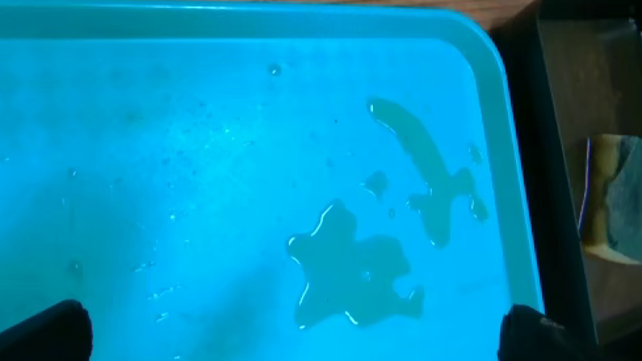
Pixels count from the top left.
Find the depth of the point at (x=301, y=212). Report lengths in centimeters.

~24.9cm

How far do you reckon the point at (x=301, y=212) is from the point at (x=285, y=221) in centimeters?

~1.1cm

What is the depth value of the point at (x=641, y=130) in centimeters?

~38.1cm

In the actual world, the point at (x=538, y=269) is how far from the point at (x=365, y=311) in centimeters?

~13.8cm

If I drew a straight line from the point at (x=112, y=0) to the point at (x=641, y=130), how long would it be in centimeters?

~42.1cm

Guess how far the point at (x=285, y=221) is from the lens. Report lengths in centimeters.

~24.4cm

What's the distance from my viewpoint to the point at (x=112, y=0) in centimeters?

~20.2cm

camera to the point at (x=365, y=311) distance pls
Report lengths in centimeters.

~26.0cm

